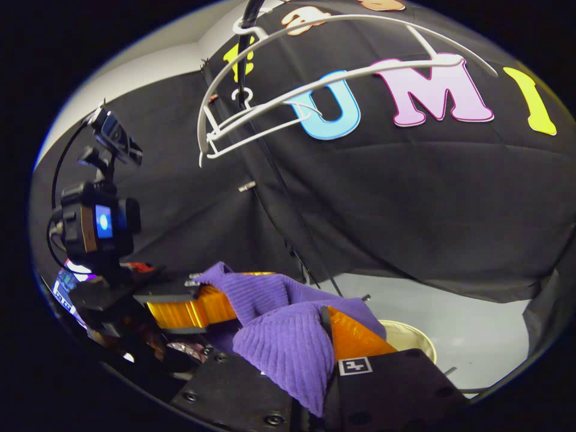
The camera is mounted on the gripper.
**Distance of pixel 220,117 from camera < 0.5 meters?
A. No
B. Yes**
A

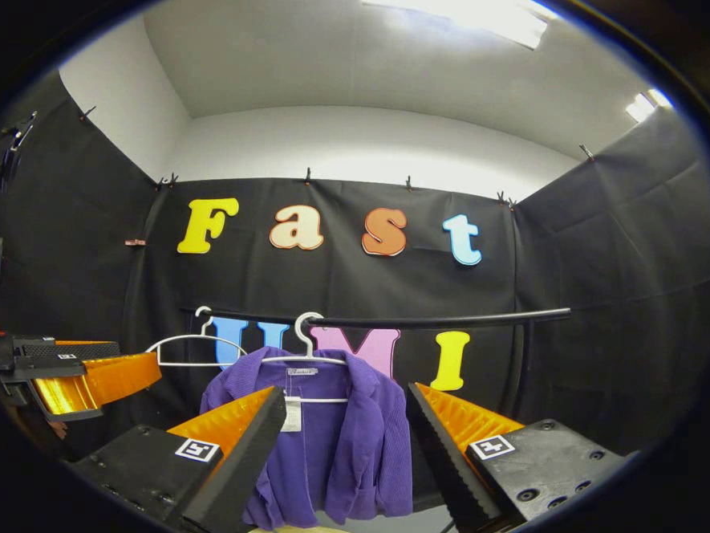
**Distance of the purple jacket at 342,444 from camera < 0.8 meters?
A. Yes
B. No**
A

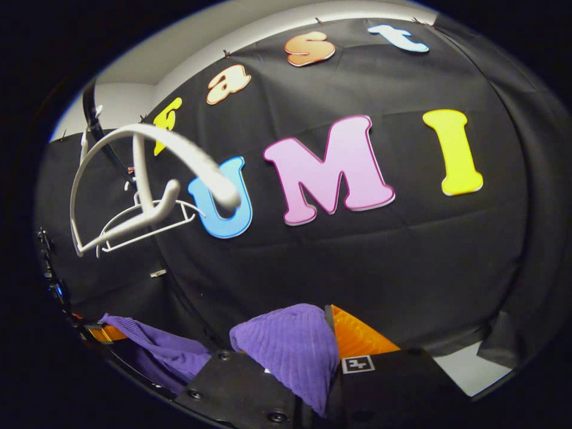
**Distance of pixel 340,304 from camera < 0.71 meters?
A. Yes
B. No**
A

